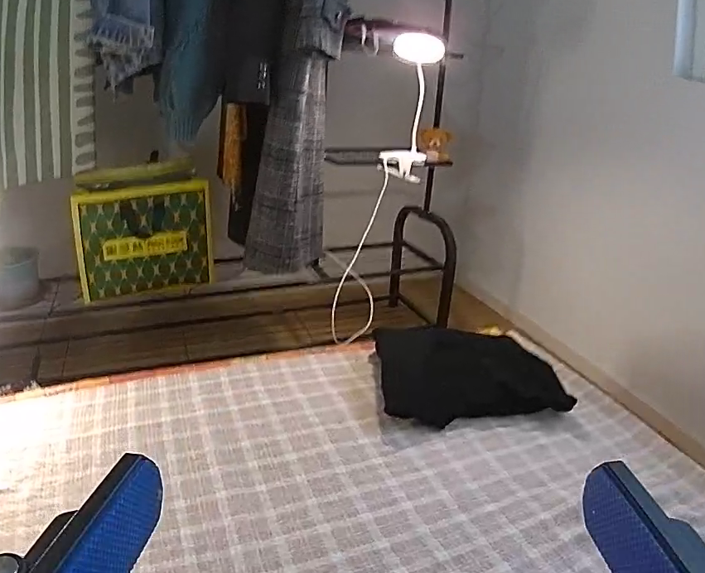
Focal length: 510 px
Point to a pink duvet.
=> no pink duvet in view
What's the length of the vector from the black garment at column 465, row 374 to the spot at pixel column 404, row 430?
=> 13.5 cm
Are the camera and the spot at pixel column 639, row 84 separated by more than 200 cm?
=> no
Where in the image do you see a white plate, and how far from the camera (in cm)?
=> white plate not visible
